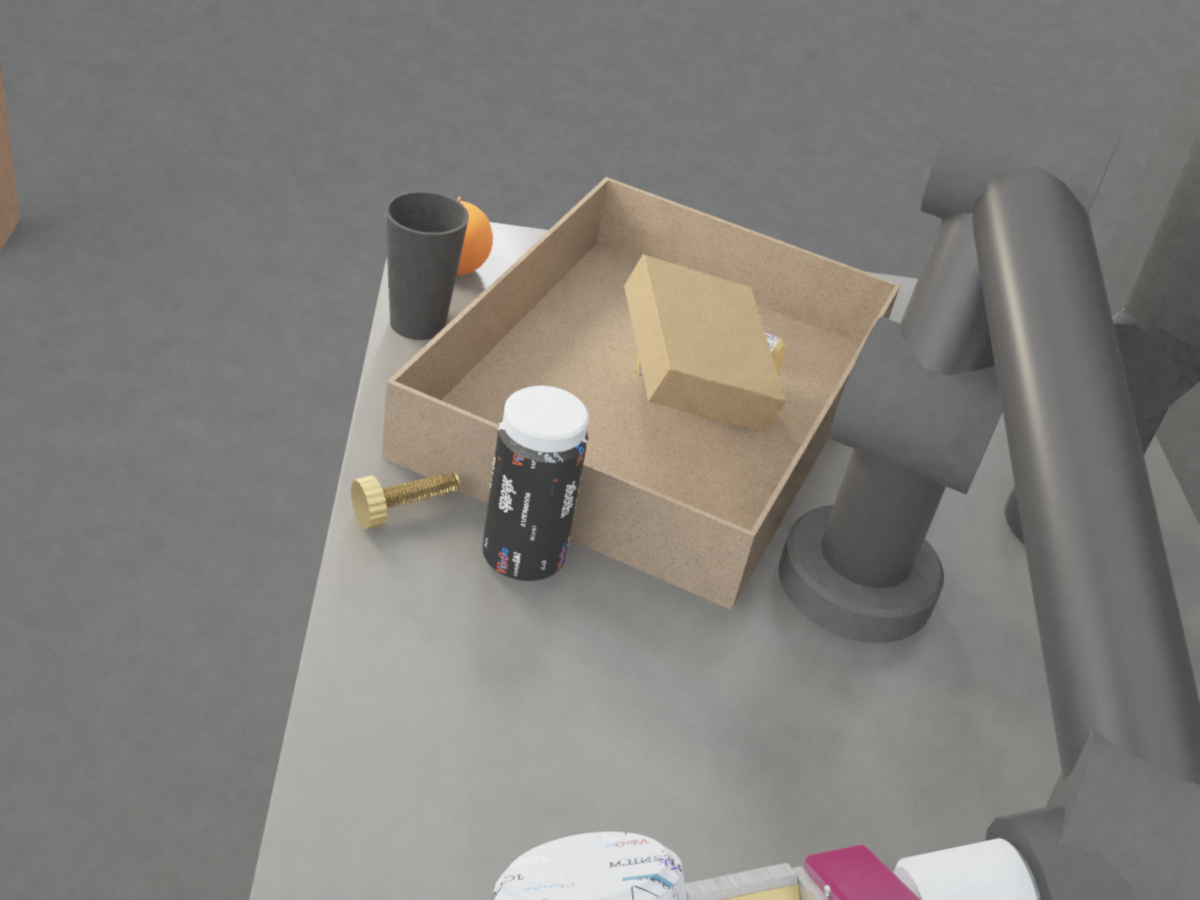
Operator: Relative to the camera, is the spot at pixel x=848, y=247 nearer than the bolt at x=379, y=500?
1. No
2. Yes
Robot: 1
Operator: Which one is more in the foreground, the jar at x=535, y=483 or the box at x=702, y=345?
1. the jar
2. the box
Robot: 1
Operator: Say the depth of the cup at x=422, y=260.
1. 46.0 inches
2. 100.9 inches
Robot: 1
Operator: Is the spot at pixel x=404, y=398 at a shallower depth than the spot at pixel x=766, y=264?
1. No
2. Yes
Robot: 2
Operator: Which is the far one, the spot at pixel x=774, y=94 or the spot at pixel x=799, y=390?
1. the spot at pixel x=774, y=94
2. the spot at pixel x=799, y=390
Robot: 1
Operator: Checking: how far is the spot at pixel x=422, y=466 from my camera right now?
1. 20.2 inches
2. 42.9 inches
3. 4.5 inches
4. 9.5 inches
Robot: 2
